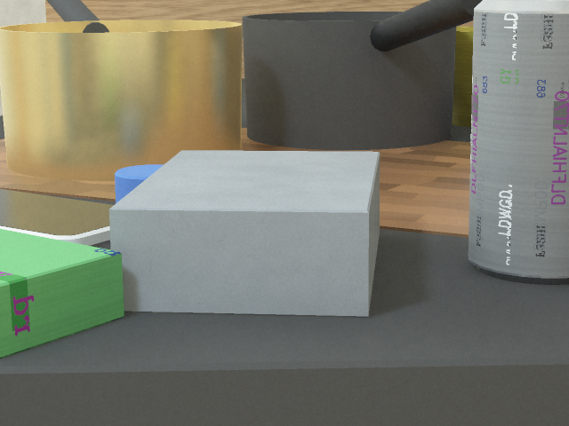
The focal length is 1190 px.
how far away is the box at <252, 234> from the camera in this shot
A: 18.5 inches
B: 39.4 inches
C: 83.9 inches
A
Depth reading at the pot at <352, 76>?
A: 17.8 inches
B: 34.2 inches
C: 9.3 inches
B
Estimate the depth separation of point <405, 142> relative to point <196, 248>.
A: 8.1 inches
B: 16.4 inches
B
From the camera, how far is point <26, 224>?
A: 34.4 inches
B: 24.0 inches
B
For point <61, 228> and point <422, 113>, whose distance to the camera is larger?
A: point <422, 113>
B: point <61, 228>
A
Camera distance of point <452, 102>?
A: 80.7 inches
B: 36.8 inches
B
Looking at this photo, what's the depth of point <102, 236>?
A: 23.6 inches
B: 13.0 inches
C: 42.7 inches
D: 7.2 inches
A
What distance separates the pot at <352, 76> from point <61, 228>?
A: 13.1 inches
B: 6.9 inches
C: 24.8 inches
A
